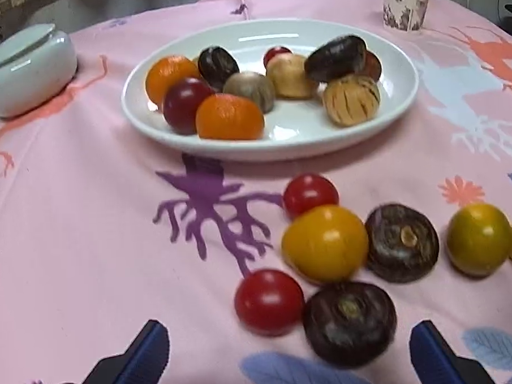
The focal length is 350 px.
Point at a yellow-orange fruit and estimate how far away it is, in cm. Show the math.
Location: (324, 242)
Edges: (301, 275), (353, 212)
Span in the image = sqrt((353 - 301)^2 + (275 - 212)^2) = 82 px
Actual span: about 3.8 cm
Distance from the camera = focal length * actual span / span in the image = 350 * 3.8 / 82 = 16.2 cm
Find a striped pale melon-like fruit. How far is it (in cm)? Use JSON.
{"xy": [352, 100], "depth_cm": 22.3}
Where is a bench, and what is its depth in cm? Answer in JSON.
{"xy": [50, 232], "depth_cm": 19.8}
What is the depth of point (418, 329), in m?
0.106
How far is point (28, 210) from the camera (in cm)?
21.1
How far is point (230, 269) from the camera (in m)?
0.182
